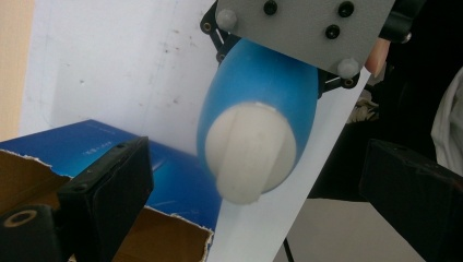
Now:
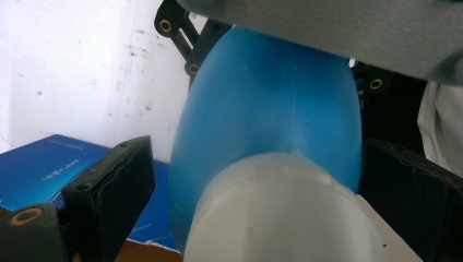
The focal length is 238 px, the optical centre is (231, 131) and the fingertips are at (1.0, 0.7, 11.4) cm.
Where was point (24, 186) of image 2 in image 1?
[67, 157]
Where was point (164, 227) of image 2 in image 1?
[186, 205]
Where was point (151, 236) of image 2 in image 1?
[175, 209]
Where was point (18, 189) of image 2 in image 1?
[61, 160]
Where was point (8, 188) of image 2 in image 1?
[52, 159]
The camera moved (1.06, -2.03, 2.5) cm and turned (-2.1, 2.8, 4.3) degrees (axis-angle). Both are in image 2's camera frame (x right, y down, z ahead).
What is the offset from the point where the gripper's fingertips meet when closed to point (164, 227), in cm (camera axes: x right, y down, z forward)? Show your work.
Same point in image 1: (186, 205)
Lens distortion: small
With the camera's turn undone = (186, 205) rotated by (2.1, -2.8, -4.3) degrees = (180, 200)
Parallax in y = 200 - 227 = -27 px
Pixels from centre = 200 - 131 = 69 px
Depth = (focal length * move down - pixels from centre * move ahead) / parallax = (238 * (-2.03) - 69 * 2.5) / (-27) = (-483.14 - 172.5) / (-27) = -655.64 / (-27) = 24.3 cm
Right of the camera = (x - centre x) * depth / focal length = (164 - 231) * 24.3 / 238 = -6.8 cm
Down from the camera = (y - centre y) * depth / focal length = (227 - 131) * 24.3 / 238 = 9.8 cm
Offset = (right, down, depth) - fingertips = (-6.8, 9.8, 24.3) - (1.0, 0.7, 11.4) = (-7.8, 9.1, 12.9) cm
Between the fingers? no
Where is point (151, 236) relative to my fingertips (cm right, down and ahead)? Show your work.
Same point in image 1: (175, 209)
Lens distortion: small
With the camera's turn undone = (175, 209) rotated by (2.1, -2.8, -4.3) degrees = (169, 205)
Parallax in y = 205 - 236 = -31 px
Pixels from centre = 205 - 131 = 74 px
Depth = (focal length * move down - pixels from centre * move ahead) / parallax = (238 * (-2.03) - 74 * 2.5) / (-31) = (-483.14 - 185) / (-31) = -668.14 / (-31) = 21.6 cm
Right of the camera = (x - centre x) * depth / focal length = (151 - 231) * 21.6 / 238 = -7.3 cm
Down from the camera = (y - centre y) * depth / focal length = (236 - 131) * 21.6 / 238 = 9.5 cm
Offset = (right, down, depth) - fingertips = (-7.3, 9.5, 21.6) - (1.0, 0.7, 11.4) = (-8.3, 8.8, 10.2) cm
Between the fingers? no
